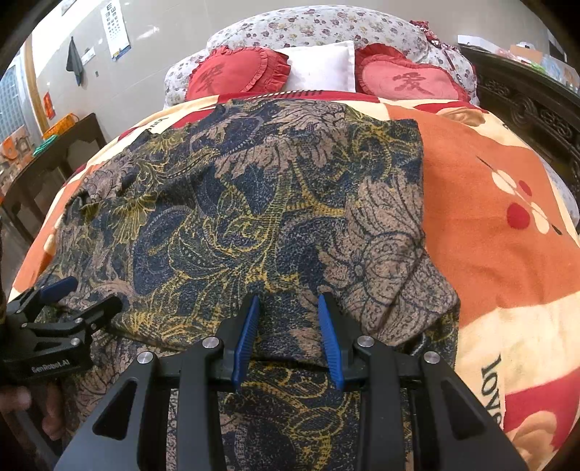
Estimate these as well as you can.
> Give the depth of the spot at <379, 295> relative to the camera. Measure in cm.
Approximately 10 cm.
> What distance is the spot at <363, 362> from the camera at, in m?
Looks like 0.07 m.
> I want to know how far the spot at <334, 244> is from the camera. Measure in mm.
It's roughly 117 mm from the lens.
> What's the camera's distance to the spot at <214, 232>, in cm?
It's 15 cm away.
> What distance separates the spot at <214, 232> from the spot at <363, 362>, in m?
About 0.12 m apart.
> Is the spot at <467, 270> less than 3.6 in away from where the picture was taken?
nope
